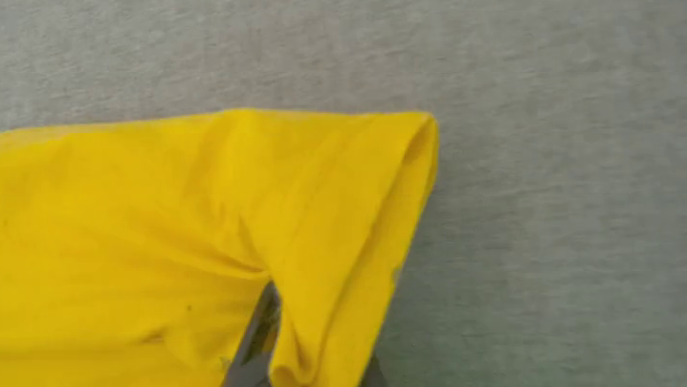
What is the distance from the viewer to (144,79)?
172mm

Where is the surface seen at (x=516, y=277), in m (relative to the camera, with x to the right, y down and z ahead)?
(0.045, 0.022, 0.126)

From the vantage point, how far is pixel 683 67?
0.134 meters

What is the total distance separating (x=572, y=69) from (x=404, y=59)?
0.153ft

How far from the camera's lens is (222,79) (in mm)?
165

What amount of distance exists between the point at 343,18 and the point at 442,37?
0.033 m

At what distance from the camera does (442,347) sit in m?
0.124

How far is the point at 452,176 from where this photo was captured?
0.138 metres

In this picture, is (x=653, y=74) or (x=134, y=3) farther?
(x=134, y=3)

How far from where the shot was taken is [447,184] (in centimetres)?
13.7

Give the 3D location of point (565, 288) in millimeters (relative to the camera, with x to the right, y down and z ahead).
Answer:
(56, 24, 121)

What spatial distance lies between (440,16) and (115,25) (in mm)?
119

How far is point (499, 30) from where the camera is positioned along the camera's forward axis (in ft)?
0.492

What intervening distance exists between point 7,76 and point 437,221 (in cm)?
17.8

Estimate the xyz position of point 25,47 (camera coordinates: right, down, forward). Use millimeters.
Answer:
(-127, -59, 191)

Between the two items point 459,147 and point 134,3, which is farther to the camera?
point 134,3

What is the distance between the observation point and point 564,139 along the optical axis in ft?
0.443

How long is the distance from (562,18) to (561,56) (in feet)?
0.040

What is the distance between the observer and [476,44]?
0.150 meters
